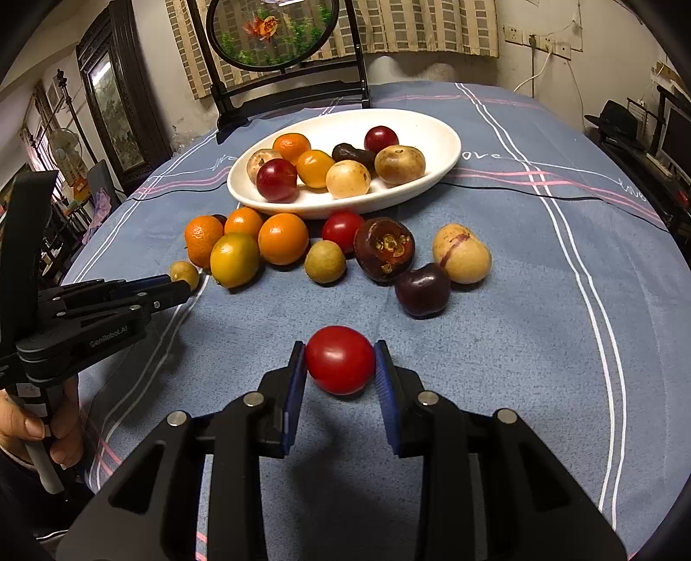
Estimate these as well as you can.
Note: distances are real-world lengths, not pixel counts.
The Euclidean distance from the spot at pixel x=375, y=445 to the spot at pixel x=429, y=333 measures 0.067m.
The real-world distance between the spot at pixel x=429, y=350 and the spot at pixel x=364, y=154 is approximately 0.180m.
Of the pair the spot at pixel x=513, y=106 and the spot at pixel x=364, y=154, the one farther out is the spot at pixel x=513, y=106.
